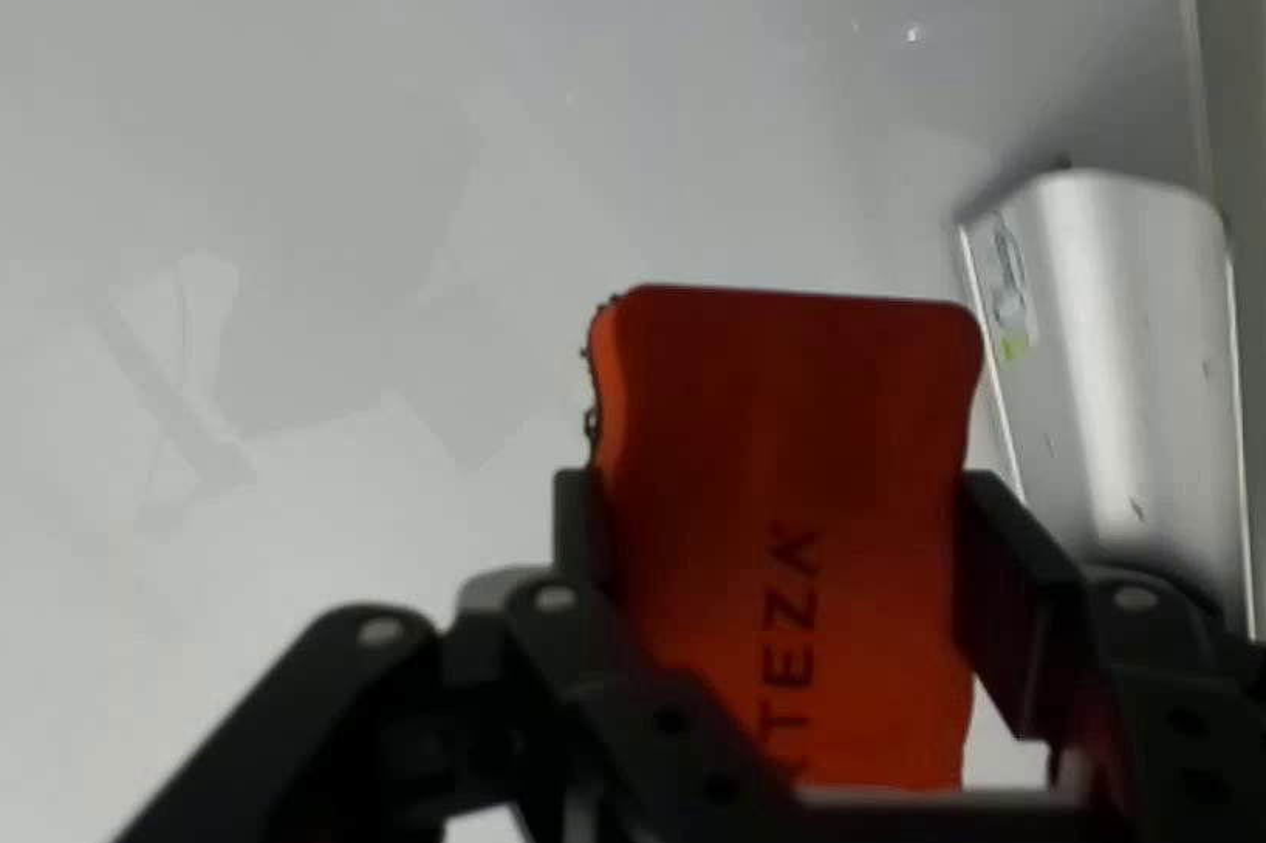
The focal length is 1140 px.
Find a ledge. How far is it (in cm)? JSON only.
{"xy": [1119, 347], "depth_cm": 31.3}
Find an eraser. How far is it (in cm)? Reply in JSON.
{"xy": [802, 469], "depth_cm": 16.0}
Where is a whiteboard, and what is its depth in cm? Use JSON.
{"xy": [28, 469], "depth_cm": 30.4}
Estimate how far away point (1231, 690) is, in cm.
10.1
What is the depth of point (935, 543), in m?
0.159
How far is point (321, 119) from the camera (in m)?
0.265
